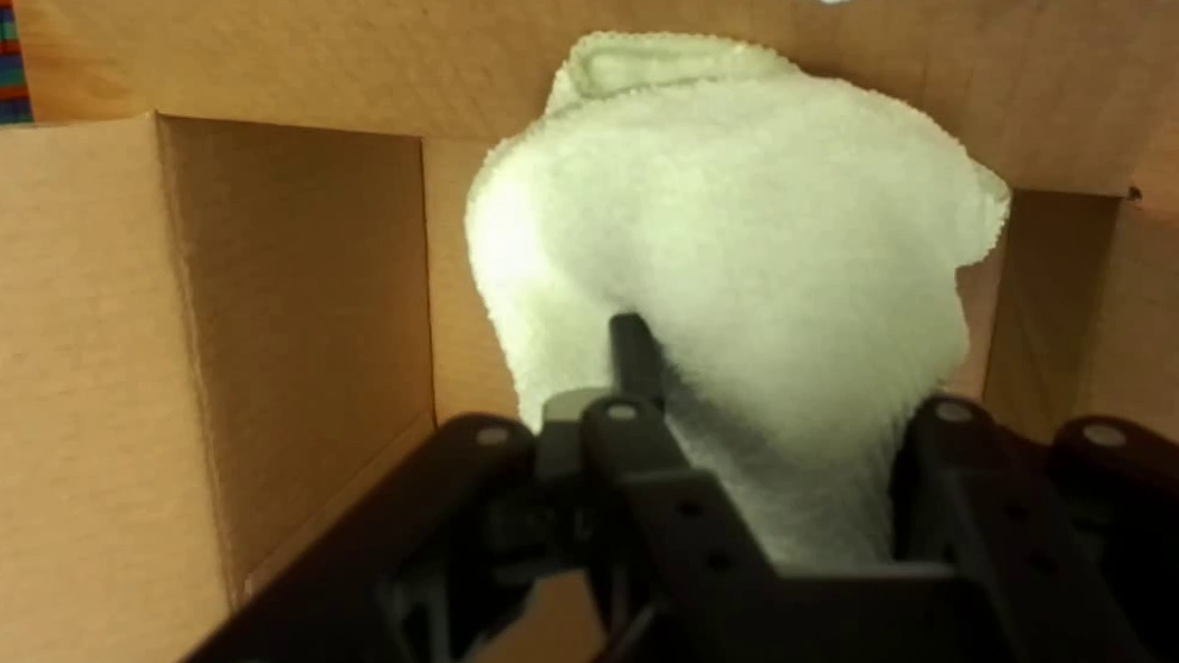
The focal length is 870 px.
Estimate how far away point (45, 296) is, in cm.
28.5
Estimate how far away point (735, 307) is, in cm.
15.1
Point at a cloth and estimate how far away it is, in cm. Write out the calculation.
Pixel: (729, 196)
Endpoints: (470, 191), (946, 376)
Size in pixels = sqrt((946 - 470)^2 + (376 - 191)^2) = 511 px
Actual size: about 9.5 cm
Distance from the camera = focal length * actual size / size in pixels = 870 * 9.5 / 511 = 16.2 cm
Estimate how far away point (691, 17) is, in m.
0.174
